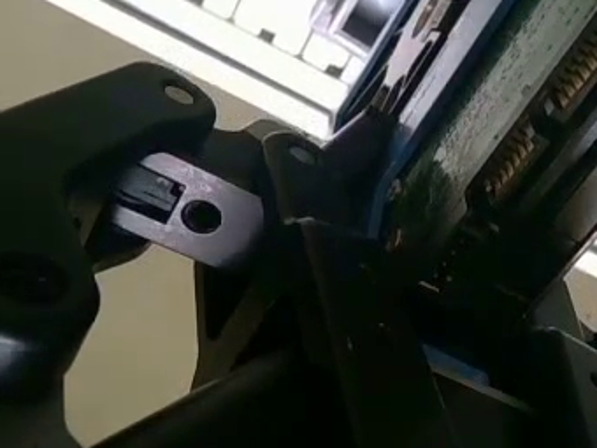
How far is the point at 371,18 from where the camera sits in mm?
341

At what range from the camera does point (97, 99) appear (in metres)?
0.105

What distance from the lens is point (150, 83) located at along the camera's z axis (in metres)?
0.114

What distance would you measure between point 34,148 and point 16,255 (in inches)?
0.76

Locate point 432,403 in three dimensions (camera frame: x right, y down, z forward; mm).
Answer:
(15, 20, 78)

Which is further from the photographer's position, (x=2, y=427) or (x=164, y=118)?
(x=164, y=118)

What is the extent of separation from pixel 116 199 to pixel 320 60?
282mm

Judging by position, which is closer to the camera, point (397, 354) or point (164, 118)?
point (397, 354)

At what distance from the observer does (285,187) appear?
11.1 cm

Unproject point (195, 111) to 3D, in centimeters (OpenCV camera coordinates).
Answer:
(-1.6, -1.8, 11.2)

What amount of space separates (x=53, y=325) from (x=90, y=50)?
37.9cm

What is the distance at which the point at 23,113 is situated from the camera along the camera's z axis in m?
0.095

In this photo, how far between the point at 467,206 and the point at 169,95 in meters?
0.050

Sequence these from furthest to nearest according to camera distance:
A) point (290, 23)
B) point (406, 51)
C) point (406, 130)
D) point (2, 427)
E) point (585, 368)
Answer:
1. point (290, 23)
2. point (406, 51)
3. point (406, 130)
4. point (585, 368)
5. point (2, 427)

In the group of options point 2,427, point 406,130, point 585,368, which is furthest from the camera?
point 406,130

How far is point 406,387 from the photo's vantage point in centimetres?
7.8

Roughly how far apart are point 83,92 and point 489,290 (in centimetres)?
6.9

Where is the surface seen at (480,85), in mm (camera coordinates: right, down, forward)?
(32, -24, 118)

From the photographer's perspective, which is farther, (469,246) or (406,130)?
(406,130)

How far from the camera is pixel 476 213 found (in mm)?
107

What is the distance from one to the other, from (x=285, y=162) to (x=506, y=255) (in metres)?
0.040

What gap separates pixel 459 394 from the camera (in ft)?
0.300

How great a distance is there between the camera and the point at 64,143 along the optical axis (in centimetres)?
9.3
